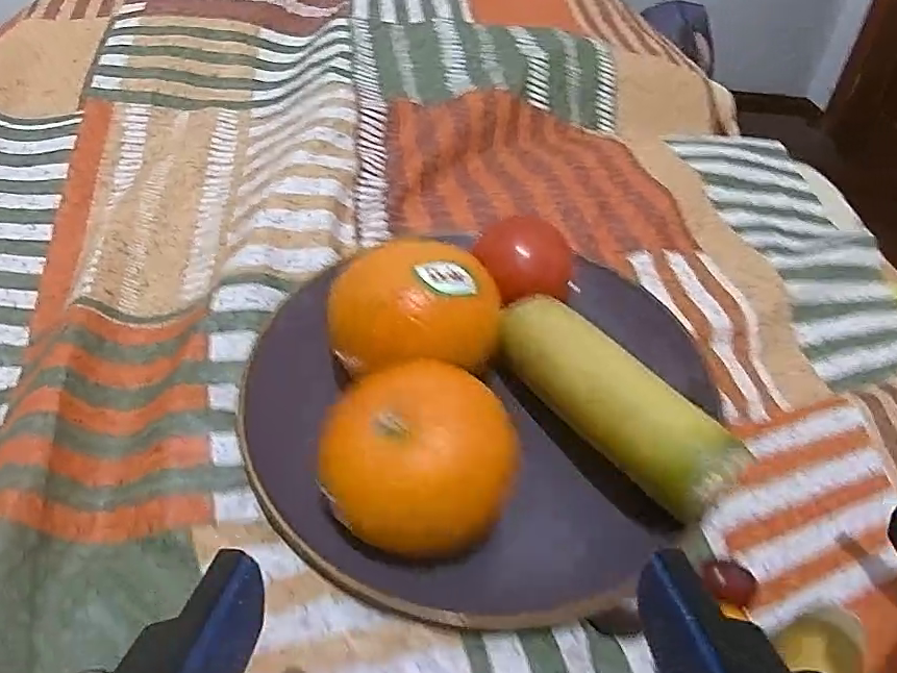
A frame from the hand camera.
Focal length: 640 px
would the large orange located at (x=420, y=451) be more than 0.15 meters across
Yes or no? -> no
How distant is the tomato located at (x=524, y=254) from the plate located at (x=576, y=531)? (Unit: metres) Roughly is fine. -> 0.11 meters
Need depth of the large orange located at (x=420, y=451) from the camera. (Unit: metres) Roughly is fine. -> 0.19 meters
